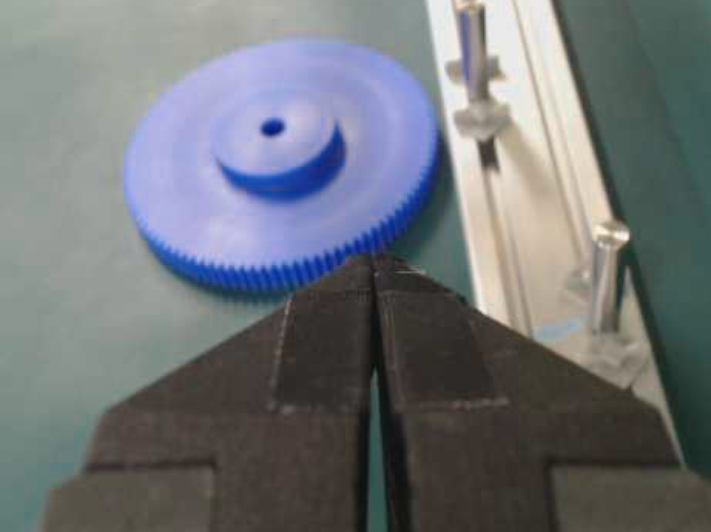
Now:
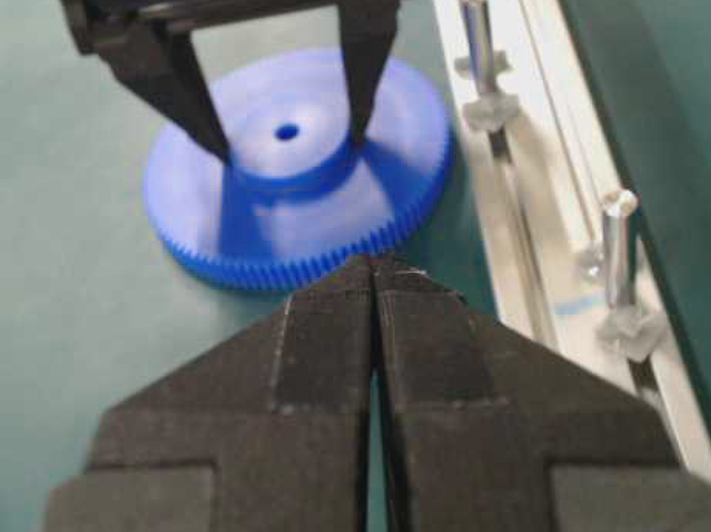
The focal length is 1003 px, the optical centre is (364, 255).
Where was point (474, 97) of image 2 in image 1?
[465, 104]
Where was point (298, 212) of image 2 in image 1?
[283, 211]
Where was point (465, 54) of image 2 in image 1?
[457, 58]
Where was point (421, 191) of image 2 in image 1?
[407, 197]
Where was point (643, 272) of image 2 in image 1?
[629, 298]
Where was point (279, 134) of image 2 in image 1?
[265, 130]
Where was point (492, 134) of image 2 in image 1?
[482, 143]
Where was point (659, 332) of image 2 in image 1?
[641, 361]
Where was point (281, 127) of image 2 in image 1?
[267, 121]
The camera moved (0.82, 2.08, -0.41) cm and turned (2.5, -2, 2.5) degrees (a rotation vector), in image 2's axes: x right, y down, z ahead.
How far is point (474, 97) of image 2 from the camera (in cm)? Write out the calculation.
Same point in image 1: (465, 104)
Lens distortion: small
Without the rotation = (465, 104) rotated by (-2.5, 2, -2.5) degrees = (494, 143)
Parallax in y = 143 - 97 = 46 px
Pixels from centre = 143 - 255 = -112 px
Depth = (focal length · move down - pixels from centre · move ahead) / parallax = (1003 · 2.08 - (-112) · (-0.41)) / 46 = (2086.24 - 45.92) / 46 = 2040.32 / 46 = 44.4 cm
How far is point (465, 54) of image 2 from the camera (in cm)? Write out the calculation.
Same point in image 1: (457, 58)
Lens distortion: small
Without the rotation = (457, 58) rotated by (-2.5, 2, -2.5) degrees = (484, 98)
Parallax in y = 98 - 54 = 44 px
Pixels from centre = 98 - 255 = -157 px
Depth = (focal length · move down - pixels from centre · move ahead) / parallax = (1003 · 2.08 - (-157) · (-0.41)) / 44 = (2086.24 - 64.37) / 44 = 2021.87 / 44 = 46.0 cm
